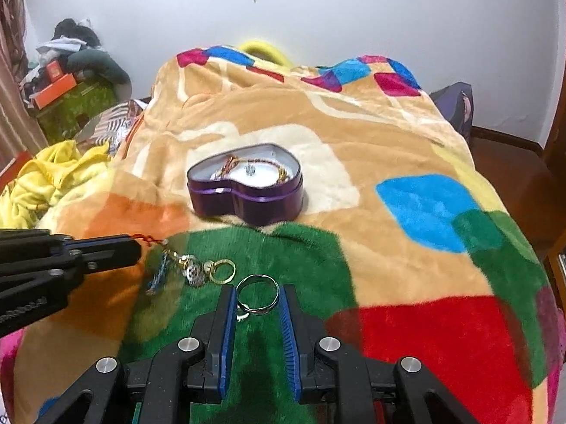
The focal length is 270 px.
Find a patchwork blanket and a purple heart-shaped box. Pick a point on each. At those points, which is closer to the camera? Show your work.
Patchwork blanket: pixel (403, 247), depth ≈ 16.5 cm
Purple heart-shaped box: pixel (263, 202), depth ≈ 19.1 cm
Comparison: 16.5 < 19.1
Answer: patchwork blanket
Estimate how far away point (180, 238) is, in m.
0.216
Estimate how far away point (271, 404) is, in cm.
11.5
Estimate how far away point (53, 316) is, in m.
0.149
